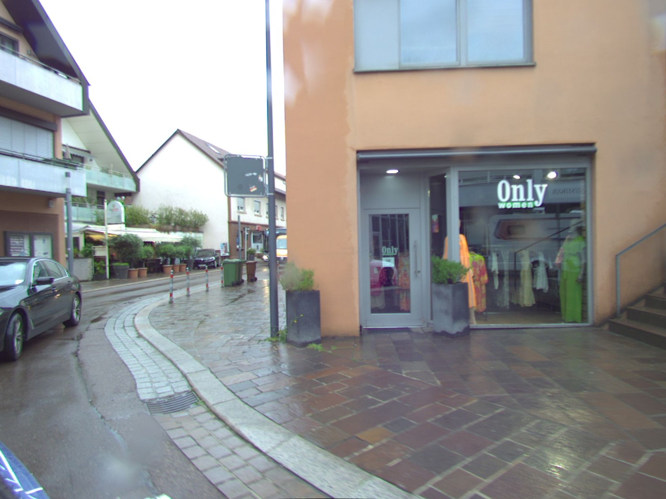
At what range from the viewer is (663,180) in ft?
21.1

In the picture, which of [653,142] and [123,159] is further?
[123,159]

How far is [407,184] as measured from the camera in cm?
726

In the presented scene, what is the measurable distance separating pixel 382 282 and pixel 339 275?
6.56ft

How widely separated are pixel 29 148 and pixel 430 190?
17.5m

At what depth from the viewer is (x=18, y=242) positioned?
53.5 ft

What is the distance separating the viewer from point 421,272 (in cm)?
728

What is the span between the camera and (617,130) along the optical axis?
6.45 meters

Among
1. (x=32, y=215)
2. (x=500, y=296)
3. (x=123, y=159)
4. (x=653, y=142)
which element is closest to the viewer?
(x=653, y=142)

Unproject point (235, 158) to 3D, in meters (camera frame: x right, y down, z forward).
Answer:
(-1.56, -1.43, 6.65)

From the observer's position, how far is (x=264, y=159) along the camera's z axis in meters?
6.70

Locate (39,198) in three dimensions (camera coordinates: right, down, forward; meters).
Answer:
(-12.20, -2.04, 17.19)

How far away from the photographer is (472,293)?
6388 millimetres

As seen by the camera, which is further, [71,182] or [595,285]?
[71,182]

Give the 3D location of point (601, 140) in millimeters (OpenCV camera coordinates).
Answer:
(4181, -1649, 6487)

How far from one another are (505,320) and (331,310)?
3880mm

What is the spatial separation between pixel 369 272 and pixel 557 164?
3456 millimetres

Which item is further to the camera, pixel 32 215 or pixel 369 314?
pixel 32 215

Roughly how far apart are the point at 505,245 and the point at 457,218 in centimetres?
965

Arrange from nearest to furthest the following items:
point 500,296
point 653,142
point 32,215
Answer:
point 653,142
point 500,296
point 32,215

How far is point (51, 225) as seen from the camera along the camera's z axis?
1770 cm

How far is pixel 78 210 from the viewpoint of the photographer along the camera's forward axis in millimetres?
32433

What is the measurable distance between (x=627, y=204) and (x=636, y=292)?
1.35 metres
